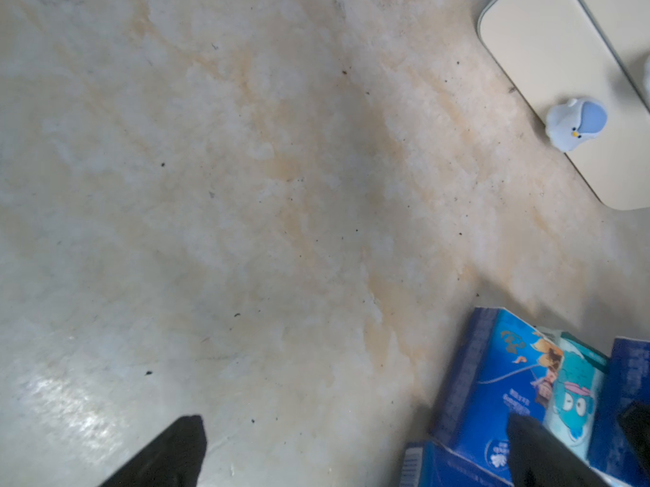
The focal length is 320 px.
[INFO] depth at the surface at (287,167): 17 cm
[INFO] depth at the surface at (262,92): 17 cm
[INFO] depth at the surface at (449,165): 19 cm
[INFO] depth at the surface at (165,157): 15 cm
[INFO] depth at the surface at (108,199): 15 cm
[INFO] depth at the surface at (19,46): 14 cm
